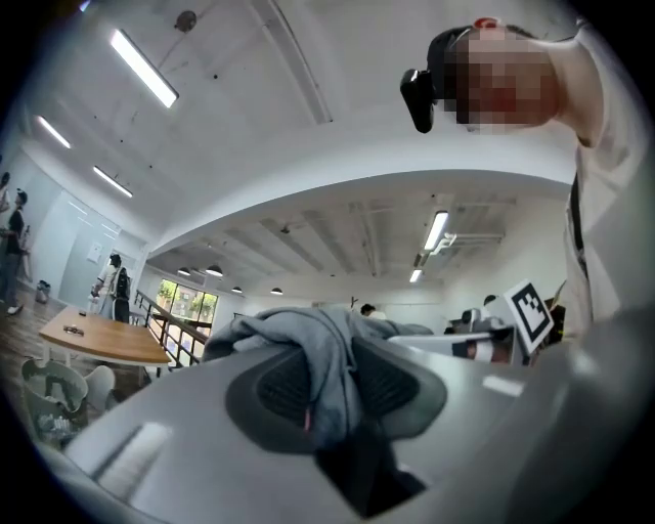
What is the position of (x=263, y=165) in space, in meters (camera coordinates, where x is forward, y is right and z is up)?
(1.704, -0.890, 1.252)

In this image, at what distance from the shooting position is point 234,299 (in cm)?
700.2

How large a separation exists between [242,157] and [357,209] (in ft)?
7.829

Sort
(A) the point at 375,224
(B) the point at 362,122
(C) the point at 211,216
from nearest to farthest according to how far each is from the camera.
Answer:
(B) the point at 362,122, (C) the point at 211,216, (A) the point at 375,224

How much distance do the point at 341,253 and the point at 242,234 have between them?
348.5 centimetres

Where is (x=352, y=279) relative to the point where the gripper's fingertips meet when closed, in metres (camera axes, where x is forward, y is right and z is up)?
(6.635, 0.869, -0.728)

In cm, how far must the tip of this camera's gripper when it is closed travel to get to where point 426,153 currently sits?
132.4

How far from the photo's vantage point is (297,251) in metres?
5.468

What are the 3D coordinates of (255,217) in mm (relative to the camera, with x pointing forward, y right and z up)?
(1428, -777, 451)

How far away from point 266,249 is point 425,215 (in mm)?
5196

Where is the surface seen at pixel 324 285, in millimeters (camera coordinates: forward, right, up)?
(6937, -351, -1035)

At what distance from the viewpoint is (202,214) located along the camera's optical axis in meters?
1.852

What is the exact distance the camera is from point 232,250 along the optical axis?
5.428 metres

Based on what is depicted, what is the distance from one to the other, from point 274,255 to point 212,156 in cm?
418.5

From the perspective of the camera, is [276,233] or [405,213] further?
[276,233]

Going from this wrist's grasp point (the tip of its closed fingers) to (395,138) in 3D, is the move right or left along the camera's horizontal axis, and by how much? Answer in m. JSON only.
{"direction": "right", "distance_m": 0.530}

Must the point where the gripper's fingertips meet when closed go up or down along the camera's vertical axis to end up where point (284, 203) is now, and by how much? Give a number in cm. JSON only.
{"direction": "up", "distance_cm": 55.3}

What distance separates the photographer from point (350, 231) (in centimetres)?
423.6

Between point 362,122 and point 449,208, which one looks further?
point 449,208

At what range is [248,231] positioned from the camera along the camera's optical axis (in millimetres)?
4569

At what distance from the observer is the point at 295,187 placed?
116.4 centimetres

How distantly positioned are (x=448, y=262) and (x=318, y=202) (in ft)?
16.301

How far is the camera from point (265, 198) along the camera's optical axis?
1.259 meters

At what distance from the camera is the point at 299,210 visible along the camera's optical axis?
1.317m

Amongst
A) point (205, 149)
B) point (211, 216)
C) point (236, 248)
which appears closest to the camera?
point (211, 216)

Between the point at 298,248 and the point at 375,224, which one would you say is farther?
the point at 298,248

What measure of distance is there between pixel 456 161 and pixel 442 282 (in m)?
6.135
